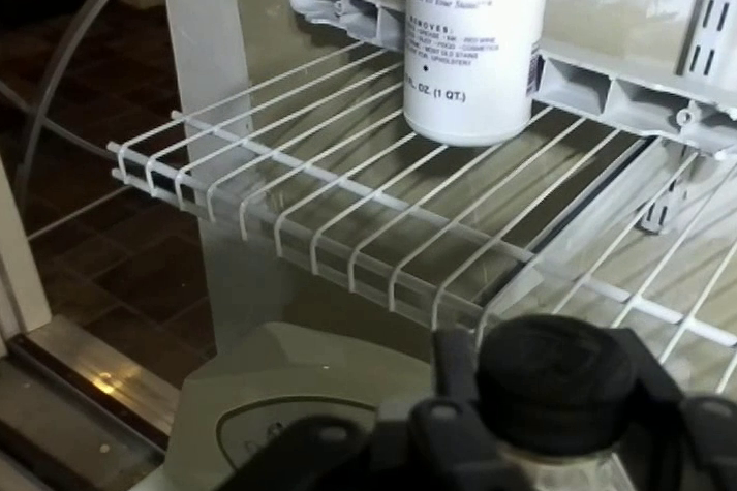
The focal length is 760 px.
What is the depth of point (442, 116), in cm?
45.0
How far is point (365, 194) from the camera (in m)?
0.42
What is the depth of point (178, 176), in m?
0.43
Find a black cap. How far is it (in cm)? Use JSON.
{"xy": [555, 375], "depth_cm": 14.3}
